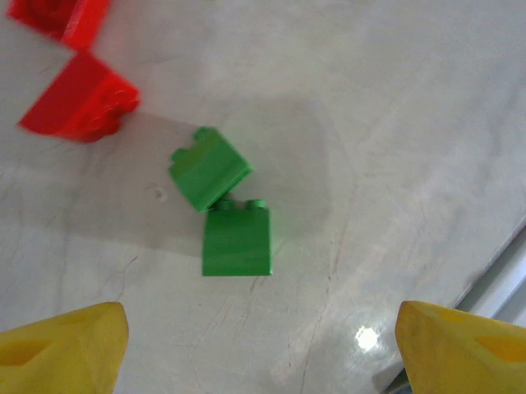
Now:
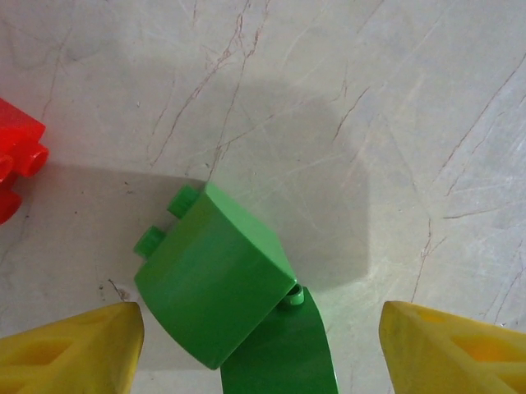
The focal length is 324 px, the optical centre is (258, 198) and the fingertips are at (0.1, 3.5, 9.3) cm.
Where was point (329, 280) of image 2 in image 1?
[285, 206]
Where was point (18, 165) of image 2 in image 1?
[122, 104]
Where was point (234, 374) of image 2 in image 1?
[210, 227]
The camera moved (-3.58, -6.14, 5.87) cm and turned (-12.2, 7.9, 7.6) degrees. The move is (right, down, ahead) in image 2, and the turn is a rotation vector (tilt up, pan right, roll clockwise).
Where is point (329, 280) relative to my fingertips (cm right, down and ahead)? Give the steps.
In image 1: (285, 206)
Lens distortion: small
Corrected for the turn = (285, 206) rotated by (12.2, -7.9, -7.6) degrees = (236, 136)
Shift in y = 136 - 280 = -144 px
Pixels from centre = 136 - 198 = -62 px
Depth = (focal length × move down - pixels from centre × move ahead) / shift = (324 × (-6.14) - (-62) × 5.87) / (-144) = (-1989.36 - (-363.94)) / (-144) = -1625.42 / (-144) = 11.3 cm
Right of the camera = (x - centre x) × depth / focal length = (329 - 258) × 11.3 / 324 = 2.5 cm
Down from the camera = (y - centre y) × depth / focal length = (280 - 198) × 11.3 / 324 = 2.9 cm
From the fingertips = (right, down, depth) - fingertips = (2.5, 2.9, 11.3) - (0.1, 3.5, 9.3) = (2.4, -0.6, 2.0) cm
Would closing now pinch that exact spot? no
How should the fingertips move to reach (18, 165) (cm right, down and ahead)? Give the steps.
In image 1: (122, 104)
Lens distortion: small
Corrected for the turn = (122, 104) rotated by (12.2, -7.9, -7.6) degrees = (32, 38)
Shift in y = 38 - 165 = -127 px
Pixels from centre = 38 - 198 = -160 px
Depth = (focal length × move down - pixels from centre × move ahead) / shift = (324 × (-6.14) - (-160) × 5.87) / (-127) = (-1989.36 - (-939.2)) / (-127) = -1050.16 / (-127) = 8.3 cm
Right of the camera = (x - centre x) × depth / focal length = (18 - 258) × 8.3 / 324 = -6.1 cm
Down from the camera = (y - centre y) × depth / focal length = (165 - 198) × 8.3 / 324 = -0.8 cm
From the fingertips = (right, down, depth) - fingertips = (-6.1, -0.8, 8.3) - (0.1, 3.5, 9.3) = (-6.2, -4.3, -1.0) cm
Would closing now pinch that exact spot? no
